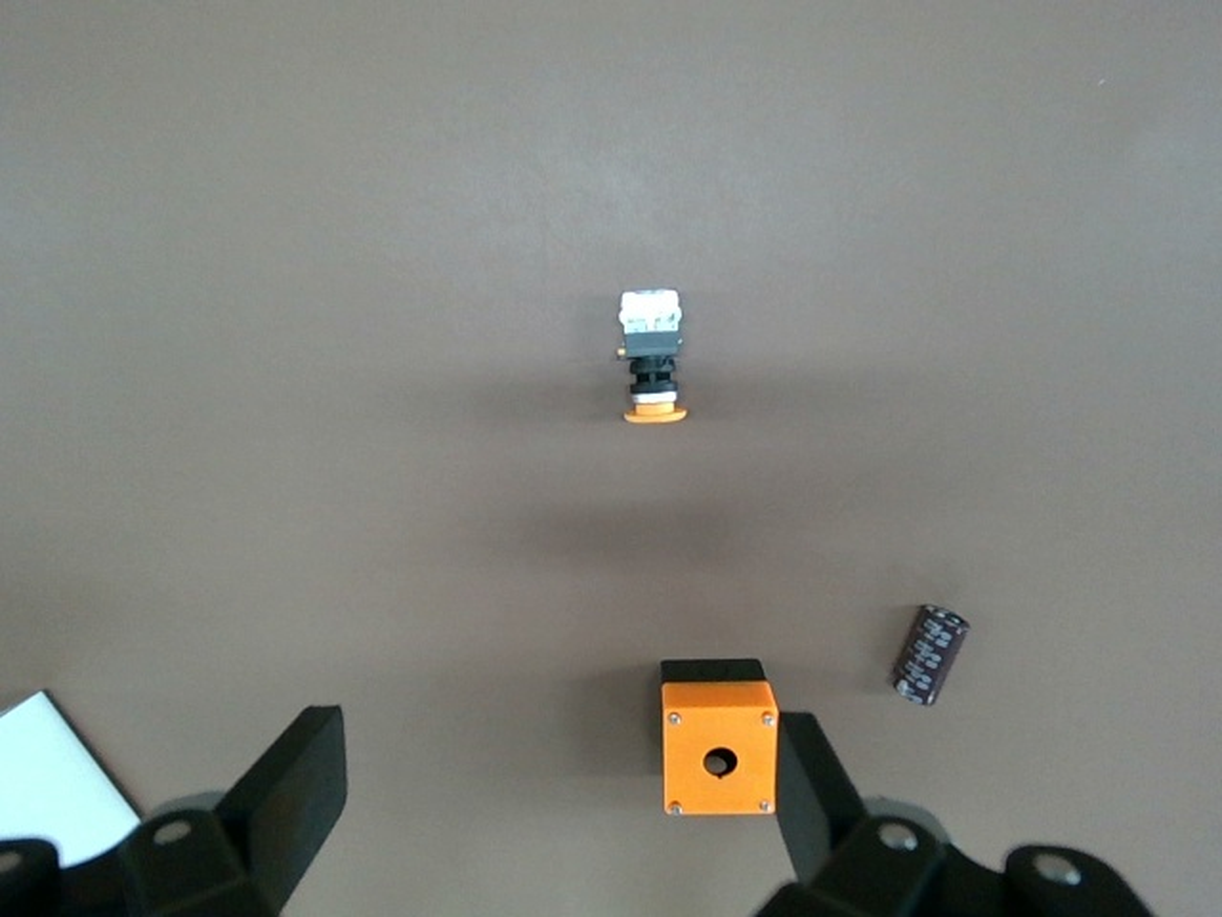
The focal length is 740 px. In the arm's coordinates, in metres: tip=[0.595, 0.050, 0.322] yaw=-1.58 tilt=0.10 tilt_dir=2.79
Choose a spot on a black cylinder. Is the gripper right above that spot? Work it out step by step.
Black cylinder: at (934, 654)
Spot straight below the gripper: (610, 448)
Gap right in the picture ≈ 0.216 m
Gap up in the picture ≈ -0.139 m
Picture right, in the arm's axes = (cos(yaw), sin(yaw)) = (cos(-1.58), sin(-1.58)) = (-0.009, -1.000)
Picture up, in the arm's axes = (-sin(yaw), cos(yaw)) = (1.000, -0.009)
Move = gap right · picture right + gap up · picture up = 0.216 · (-0.009, -1.000) + (-0.139) · (1.000, -0.009) = (-0.141, -0.215) m
Goal = tip + move = (0.595, 0.050) + (-0.141, -0.215) = (0.454, -0.165) m
Distance to move = √((-0.141)² + (-0.215)²) = 0.257 m
Lined up (within 0.02 m)? 0.257 ≥ 0.02, so no
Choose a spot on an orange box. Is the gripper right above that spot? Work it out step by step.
Orange box: at (718, 763)
Spot straight below the gripper: (610, 448)
Gap right in the picture ≈ 0.069 m
Gap up in the picture ≈ -0.199 m
Picture right, in the arm's axes = (cos(yaw), sin(yaw)) = (cos(-1.58), sin(-1.58)) = (-0.009, -1.000)
Picture up, in the arm's axes = (-sin(yaw), cos(yaw)) = (1.000, -0.009)
Move = gap right · picture right + gap up · picture up = 0.069 · (-0.009, -1.000) + (-0.199) · (1.000, -0.009) = (-0.200, -0.067) m
Goal = tip + move = (0.595, 0.050) + (-0.200, -0.067) = (0.395, -0.017) m
Distance to move = √((-0.200)² + (-0.067)²) = 0.211 m
Lined up (within 0.02 m)? 0.211 ≥ 0.02, so no
